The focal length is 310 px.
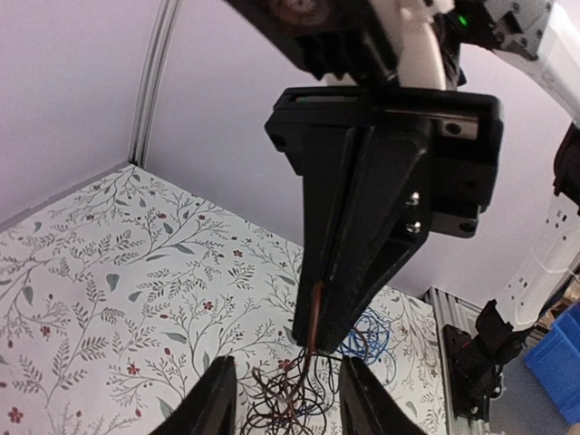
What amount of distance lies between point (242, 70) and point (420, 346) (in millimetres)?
586

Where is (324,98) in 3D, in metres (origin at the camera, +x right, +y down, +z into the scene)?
(0.016, -0.049, 0.125)

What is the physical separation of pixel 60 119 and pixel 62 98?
0.036 m

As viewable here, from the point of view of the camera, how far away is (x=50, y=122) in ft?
1.251

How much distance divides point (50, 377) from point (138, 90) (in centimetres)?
55.5

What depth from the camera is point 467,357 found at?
0.405 m

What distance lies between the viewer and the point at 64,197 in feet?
1.454

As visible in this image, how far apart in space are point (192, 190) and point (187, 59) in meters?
0.287

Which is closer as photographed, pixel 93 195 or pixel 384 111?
pixel 384 111

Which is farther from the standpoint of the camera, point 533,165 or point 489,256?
point 489,256

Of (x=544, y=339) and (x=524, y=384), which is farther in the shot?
(x=544, y=339)

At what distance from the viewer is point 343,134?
11.0cm

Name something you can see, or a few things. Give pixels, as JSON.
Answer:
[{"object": "thin dark-brown cable strand", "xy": [314, 315]}]

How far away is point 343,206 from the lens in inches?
4.19

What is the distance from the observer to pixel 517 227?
1.712 ft

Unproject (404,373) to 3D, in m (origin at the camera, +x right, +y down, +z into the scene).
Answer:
(0.175, 0.239, 0.395)

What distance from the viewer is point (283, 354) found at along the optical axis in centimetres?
36.6

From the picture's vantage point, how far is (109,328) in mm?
301
